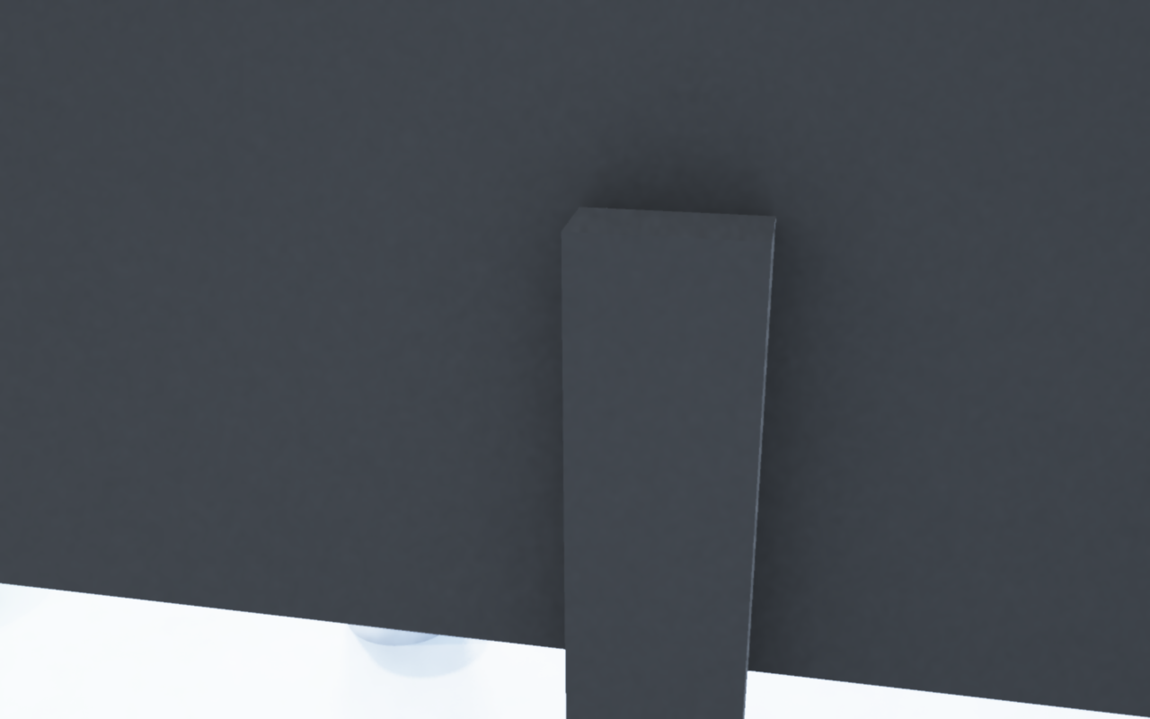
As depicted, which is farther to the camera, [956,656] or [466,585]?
[466,585]

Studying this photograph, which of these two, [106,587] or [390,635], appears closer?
[106,587]

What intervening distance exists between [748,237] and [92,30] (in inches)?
7.88

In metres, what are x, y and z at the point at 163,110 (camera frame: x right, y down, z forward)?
(-0.122, -0.074, 0.352)

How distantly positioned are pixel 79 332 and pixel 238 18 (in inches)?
4.75

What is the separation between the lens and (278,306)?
0.37 metres

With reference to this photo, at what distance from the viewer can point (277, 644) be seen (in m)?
0.61

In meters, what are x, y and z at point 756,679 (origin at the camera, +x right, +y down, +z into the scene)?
(0.089, 0.157, 0.585)

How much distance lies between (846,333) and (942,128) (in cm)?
6.2

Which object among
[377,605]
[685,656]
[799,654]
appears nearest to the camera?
[685,656]

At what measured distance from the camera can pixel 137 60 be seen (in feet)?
1.14

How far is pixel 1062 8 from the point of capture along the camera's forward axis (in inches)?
11.59

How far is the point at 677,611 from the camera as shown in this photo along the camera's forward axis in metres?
0.35

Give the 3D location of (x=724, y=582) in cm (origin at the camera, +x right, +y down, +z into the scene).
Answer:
(4.3, 6.5, 34.4)

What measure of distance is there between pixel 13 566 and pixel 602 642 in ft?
0.73

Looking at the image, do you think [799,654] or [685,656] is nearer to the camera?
[685,656]

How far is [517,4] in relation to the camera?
320 mm

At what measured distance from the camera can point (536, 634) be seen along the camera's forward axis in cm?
39.7

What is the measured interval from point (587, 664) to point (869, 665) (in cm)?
9.0

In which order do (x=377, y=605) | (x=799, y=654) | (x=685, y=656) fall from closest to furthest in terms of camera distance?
(x=685, y=656), (x=799, y=654), (x=377, y=605)

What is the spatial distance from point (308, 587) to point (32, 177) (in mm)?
160

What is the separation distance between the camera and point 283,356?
37.5 cm

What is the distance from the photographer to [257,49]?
1.112 ft
